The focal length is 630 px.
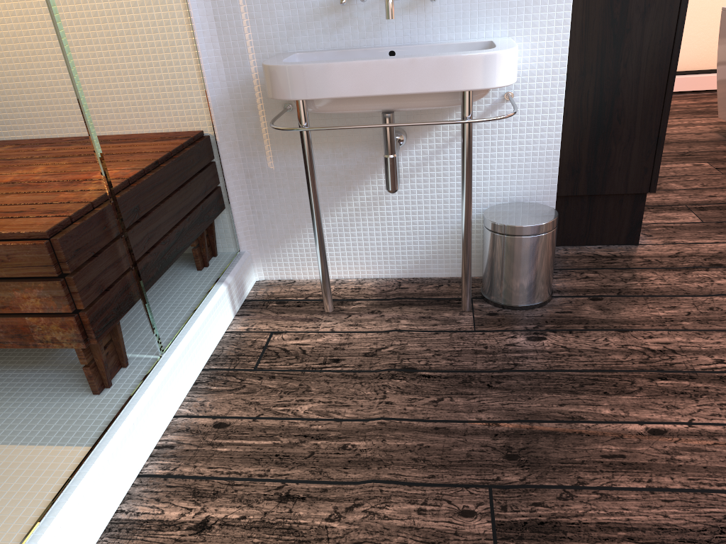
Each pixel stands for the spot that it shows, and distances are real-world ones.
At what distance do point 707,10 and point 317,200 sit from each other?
441cm

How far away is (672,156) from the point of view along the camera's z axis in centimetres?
327

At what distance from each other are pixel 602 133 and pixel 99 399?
5.69 feet

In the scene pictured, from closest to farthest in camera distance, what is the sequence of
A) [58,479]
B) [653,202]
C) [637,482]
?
[58,479] < [637,482] < [653,202]

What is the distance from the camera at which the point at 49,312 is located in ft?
3.67

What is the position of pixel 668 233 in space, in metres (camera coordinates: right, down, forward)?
(1.15, -0.24, 2.36)

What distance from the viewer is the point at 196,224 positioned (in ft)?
5.84

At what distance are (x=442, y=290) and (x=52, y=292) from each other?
49.1 inches

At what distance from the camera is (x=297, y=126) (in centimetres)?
195

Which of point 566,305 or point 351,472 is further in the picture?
point 566,305

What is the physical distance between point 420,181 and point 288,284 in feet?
1.92

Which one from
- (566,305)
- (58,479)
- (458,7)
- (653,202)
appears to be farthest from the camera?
(653,202)

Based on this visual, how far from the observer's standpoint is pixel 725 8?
3430 mm

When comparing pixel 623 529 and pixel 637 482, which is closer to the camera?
pixel 623 529

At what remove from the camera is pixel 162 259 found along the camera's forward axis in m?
1.57

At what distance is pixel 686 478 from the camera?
4.13 feet

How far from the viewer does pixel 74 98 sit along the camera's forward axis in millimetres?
1216

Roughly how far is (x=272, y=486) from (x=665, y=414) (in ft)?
2.95

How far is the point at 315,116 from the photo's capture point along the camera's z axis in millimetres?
1926

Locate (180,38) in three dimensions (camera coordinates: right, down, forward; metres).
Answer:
(-0.50, -0.71, 1.72)

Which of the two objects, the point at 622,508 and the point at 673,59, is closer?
the point at 622,508

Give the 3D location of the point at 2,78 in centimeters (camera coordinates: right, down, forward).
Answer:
(-58, -35, 102)

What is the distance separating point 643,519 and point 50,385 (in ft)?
3.66
